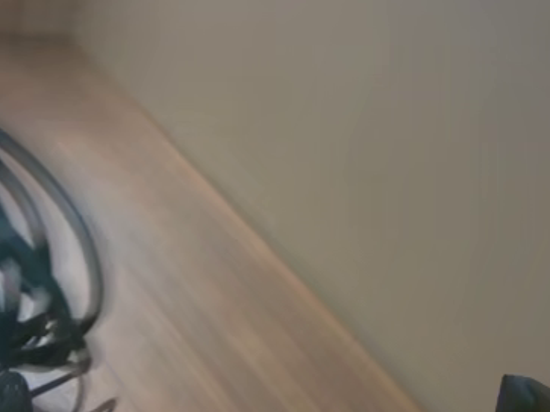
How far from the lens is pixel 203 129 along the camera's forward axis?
851mm

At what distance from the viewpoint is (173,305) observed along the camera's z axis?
2.074 feet

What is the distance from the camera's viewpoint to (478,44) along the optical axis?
551 millimetres

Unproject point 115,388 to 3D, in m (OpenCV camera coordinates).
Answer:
(-0.171, 0.196, 0.519)

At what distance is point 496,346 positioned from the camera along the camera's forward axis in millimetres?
607

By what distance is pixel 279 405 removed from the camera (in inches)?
23.08

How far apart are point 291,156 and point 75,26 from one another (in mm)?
601

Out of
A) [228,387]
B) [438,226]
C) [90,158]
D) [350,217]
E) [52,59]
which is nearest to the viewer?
[228,387]

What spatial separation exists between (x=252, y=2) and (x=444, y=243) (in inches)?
17.31

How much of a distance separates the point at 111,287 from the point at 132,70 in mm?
488

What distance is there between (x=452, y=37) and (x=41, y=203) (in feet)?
1.853

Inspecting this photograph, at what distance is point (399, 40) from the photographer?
1.985 ft

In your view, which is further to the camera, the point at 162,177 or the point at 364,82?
the point at 162,177

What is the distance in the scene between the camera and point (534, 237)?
55.5 centimetres

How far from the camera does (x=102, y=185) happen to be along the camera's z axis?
744 millimetres

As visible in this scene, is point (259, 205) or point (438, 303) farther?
point (259, 205)

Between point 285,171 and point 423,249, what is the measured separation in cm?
23.9

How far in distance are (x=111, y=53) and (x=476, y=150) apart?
2.356ft

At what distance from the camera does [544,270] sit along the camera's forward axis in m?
0.555

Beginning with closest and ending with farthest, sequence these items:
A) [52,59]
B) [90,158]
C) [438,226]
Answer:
[438,226]
[90,158]
[52,59]

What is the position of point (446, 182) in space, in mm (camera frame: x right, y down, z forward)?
(210, -29, 606)

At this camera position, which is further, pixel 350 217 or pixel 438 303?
pixel 350 217

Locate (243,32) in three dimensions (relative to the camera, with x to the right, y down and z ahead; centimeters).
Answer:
(-4.8, -26.3, 75.2)
